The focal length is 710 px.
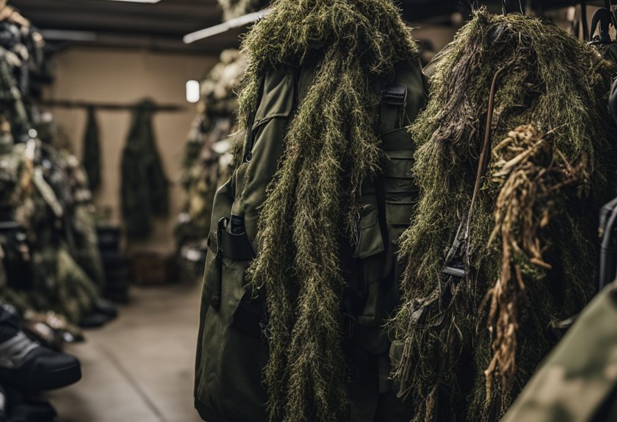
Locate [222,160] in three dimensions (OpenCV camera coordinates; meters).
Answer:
(-0.54, -0.32, 4.49)

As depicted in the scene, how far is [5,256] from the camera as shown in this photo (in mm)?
4452

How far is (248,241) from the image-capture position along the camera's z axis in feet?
6.91

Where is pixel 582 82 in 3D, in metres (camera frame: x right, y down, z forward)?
(0.64, -0.30, 1.66)

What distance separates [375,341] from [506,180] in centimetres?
70

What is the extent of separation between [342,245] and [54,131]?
16.9ft

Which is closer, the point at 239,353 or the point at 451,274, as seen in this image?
the point at 451,274

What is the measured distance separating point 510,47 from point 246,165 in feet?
2.70

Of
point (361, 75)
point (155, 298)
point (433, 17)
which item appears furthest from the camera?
point (155, 298)

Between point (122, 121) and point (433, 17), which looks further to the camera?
point (122, 121)

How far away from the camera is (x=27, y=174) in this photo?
4469 mm

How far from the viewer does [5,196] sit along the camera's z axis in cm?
422

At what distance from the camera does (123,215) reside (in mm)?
8207

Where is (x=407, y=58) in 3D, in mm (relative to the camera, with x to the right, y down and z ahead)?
(295, -454, 2115)

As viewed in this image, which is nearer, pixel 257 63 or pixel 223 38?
pixel 257 63

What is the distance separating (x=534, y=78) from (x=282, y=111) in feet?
2.38

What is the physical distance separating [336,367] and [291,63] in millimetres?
893

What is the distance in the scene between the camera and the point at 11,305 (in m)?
4.66

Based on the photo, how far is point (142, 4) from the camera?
6519 mm

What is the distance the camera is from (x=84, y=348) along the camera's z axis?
5128mm

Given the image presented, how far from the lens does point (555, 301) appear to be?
163 cm

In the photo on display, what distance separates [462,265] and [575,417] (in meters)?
0.73

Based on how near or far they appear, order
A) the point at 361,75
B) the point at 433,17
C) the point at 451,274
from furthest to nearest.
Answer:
the point at 433,17 > the point at 361,75 > the point at 451,274
